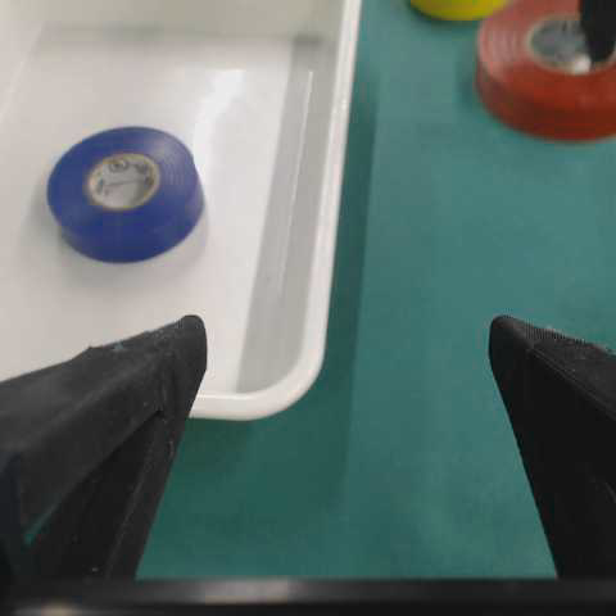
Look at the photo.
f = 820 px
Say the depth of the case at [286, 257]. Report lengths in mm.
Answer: Depth: 409 millimeters.
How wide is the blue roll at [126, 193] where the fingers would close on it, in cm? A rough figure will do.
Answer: Best guess: 7 centimeters.
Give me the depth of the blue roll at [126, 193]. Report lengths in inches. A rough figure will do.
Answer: 17 inches, roughly.
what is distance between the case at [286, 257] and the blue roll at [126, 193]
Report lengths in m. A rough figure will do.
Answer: ~0.09 meters
